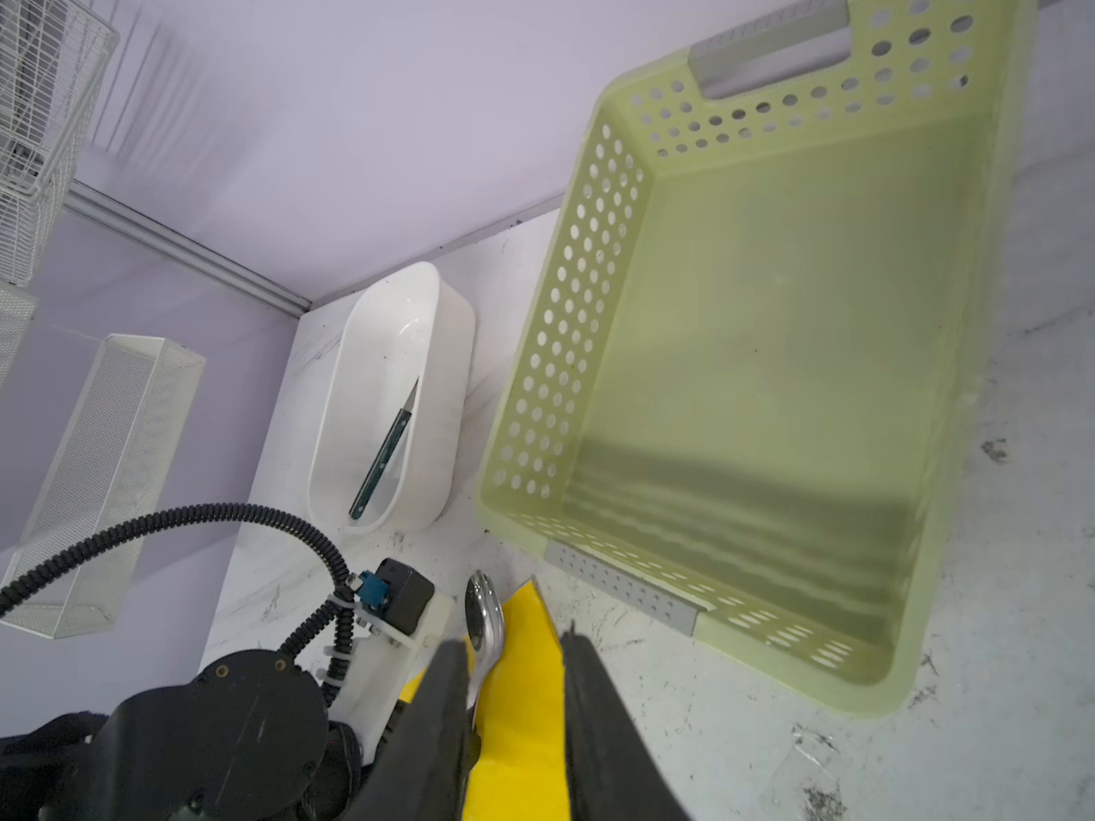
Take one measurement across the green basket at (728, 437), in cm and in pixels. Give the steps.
Real span ≈ 21.7 cm
Edges: (546, 262), (983, 366)
Span in pixels = √((983 − 546)² + (366 − 262)²) = 449 px
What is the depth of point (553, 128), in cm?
40.7
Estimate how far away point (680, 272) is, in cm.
33.0
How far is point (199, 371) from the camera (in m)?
0.616
